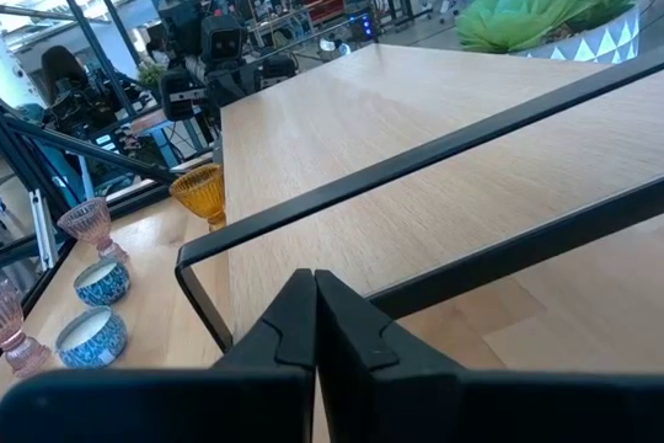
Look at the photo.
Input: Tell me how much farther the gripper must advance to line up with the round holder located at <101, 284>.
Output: Around 31.3 cm
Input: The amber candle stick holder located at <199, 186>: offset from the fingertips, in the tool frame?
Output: Left by 10.3 cm, down by 7.1 cm, forward by 35.2 cm
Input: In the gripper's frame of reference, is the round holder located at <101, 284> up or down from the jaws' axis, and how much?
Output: Down by 17.9 cm
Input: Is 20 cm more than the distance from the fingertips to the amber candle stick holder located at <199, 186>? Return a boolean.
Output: False
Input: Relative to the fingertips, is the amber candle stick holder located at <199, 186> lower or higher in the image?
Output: Higher
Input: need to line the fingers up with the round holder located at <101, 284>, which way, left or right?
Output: Left
